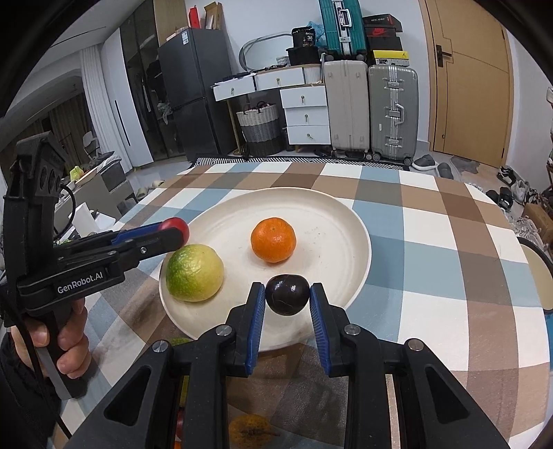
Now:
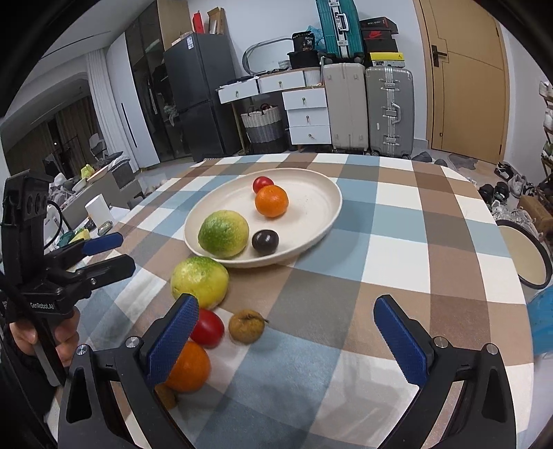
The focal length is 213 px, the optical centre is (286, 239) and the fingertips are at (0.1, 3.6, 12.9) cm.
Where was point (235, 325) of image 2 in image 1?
[237, 439]
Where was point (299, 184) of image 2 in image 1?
[307, 210]
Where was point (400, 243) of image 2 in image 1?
[437, 302]
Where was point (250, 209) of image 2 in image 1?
[245, 244]
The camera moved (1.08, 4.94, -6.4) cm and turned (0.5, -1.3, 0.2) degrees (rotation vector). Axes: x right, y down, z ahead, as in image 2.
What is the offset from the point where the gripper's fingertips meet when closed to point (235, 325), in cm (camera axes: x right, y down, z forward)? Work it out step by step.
Match in image 1: (237, 439)
Lens distortion: too large to triangulate
Depth by eye ≈ 13.8 cm
Right of the camera ≈ -3.6 cm
Down from the camera ≈ 6.1 cm
From the fingertips = (right, down, depth) − fingertips = (-3.6, 6.1, 13.8) − (0.1, 3.6, 12.9) = (-3.7, 2.5, 0.9) cm
Between the fingers? no
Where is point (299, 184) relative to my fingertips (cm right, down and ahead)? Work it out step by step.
Match in image 1: (307, 210)
Lens distortion: small
With the camera's turn undone = (307, 210) rotated by (-0.5, 1.3, -0.2) degrees = (312, 212)
Disparity in y = 212 − 184 = 28 px
Pixels from centre = 212 − 239 = -27 px
Depth = (focal length × move down − pixels from centre × move ahead) / disparity = (213 × 4.94 − (-27) × (-6.4)) / 28 = (1052.22 − 172.8) / 28 = 879.42 / 28 = 31.4 cm
Right of the camera = (x − centre x) × depth / focal length = (299 − 286) × 31.4 / 213 = 1.9 cm
Down from the camera = (y − centre y) × depth / focal length = (184 − 239) × 31.4 / 213 = -8.1 cm
From the fingertips = (right, down, depth) − fingertips = (1.9, -8.1, 31.4) − (0.1, 3.6, 12.9) = (1.8, -11.7, 18.5) cm
Between the fingers? no
